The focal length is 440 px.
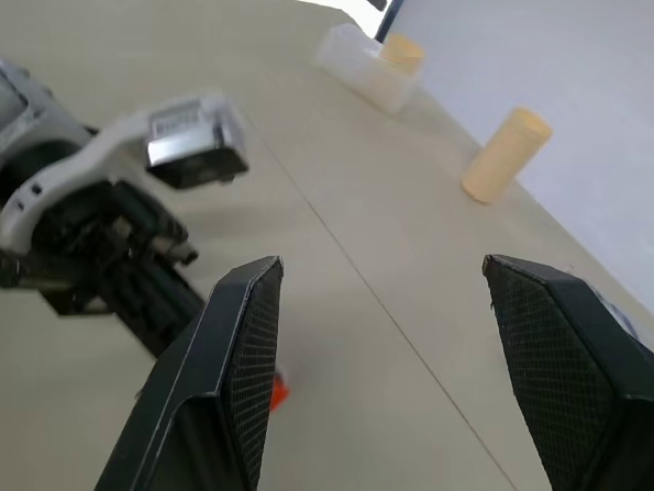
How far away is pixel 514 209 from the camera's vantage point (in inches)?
26.95

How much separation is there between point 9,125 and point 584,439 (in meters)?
0.235

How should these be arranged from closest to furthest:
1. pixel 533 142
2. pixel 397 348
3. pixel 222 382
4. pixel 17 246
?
pixel 222 382 → pixel 17 246 → pixel 397 348 → pixel 533 142

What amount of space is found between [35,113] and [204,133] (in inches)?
3.21

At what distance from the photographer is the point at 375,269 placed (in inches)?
17.33

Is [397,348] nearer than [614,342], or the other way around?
[614,342]

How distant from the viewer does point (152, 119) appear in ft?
0.626

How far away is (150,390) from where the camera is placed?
0.196 ft

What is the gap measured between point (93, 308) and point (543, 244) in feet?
2.057

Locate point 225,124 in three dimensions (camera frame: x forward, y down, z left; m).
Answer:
(0.192, -0.054, 0.045)

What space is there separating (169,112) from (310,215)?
0.868 ft

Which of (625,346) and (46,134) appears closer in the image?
(625,346)

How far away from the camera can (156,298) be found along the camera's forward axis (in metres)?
0.194

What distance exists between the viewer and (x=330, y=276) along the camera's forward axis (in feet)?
1.330

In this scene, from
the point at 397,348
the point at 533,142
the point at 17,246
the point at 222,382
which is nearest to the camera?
the point at 222,382

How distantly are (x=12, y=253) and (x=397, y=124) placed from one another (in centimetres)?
60.8

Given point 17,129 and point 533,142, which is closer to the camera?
point 17,129

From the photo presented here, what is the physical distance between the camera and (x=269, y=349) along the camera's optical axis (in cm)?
8.1

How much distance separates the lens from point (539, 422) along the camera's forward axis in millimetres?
76

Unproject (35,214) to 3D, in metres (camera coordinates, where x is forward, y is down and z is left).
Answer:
(0.178, -0.013, 0.122)

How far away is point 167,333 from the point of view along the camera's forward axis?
19.2cm

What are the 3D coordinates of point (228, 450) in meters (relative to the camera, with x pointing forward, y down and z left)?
(0.063, 0.030, 0.015)

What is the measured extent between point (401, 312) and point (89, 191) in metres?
0.300
